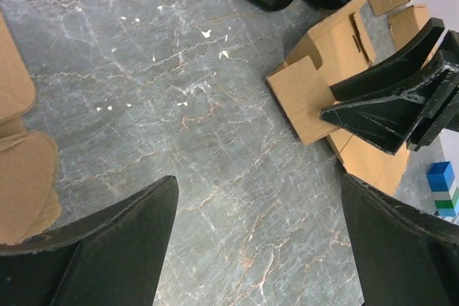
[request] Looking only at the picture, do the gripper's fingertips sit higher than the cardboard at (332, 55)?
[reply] no
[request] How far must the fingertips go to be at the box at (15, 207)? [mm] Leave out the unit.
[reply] 120
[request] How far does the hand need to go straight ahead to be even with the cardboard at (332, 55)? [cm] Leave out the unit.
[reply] 27.7
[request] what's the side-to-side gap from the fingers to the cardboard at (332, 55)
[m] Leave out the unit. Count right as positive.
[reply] 0.103
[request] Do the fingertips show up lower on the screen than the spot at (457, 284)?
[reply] no
